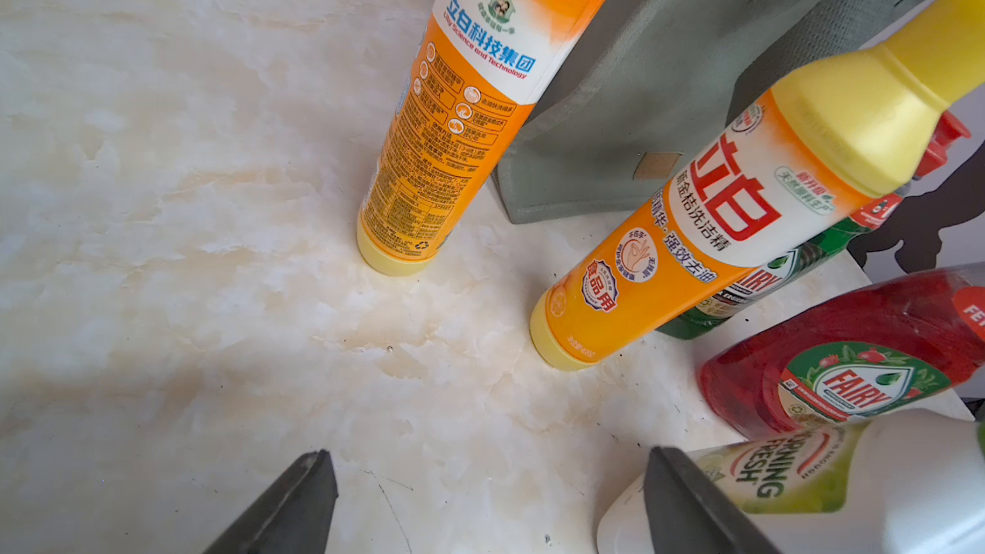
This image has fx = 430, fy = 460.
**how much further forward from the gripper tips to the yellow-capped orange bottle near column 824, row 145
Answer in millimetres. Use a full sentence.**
In the pointing direction, the distance still to close between the jaws and the yellow-capped orange bottle near column 824, row 145 is 78 millimetres.

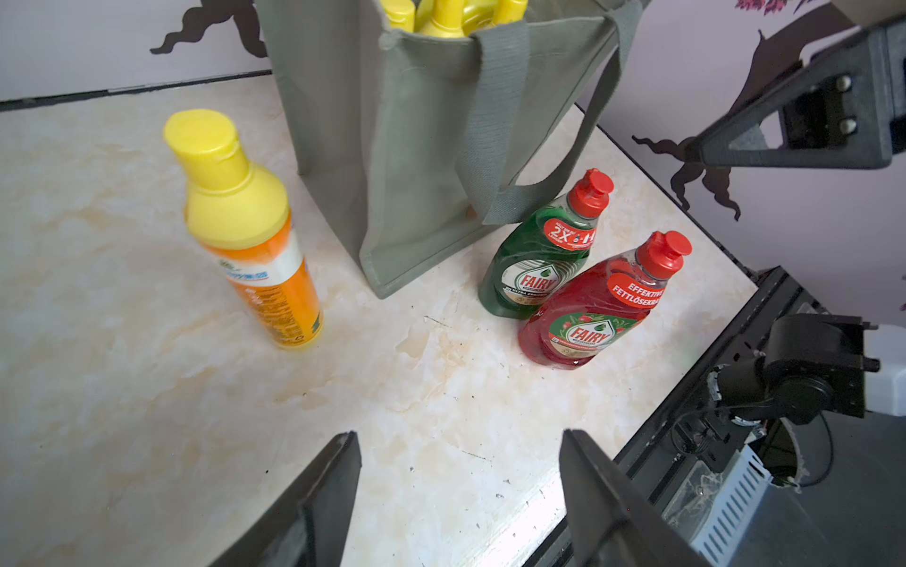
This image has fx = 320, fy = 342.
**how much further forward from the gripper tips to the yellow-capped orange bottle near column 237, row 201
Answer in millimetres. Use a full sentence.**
In the pointing direction, the distance still to close between the jaws and the yellow-capped orange bottle near column 237, row 201 is 98 millimetres.

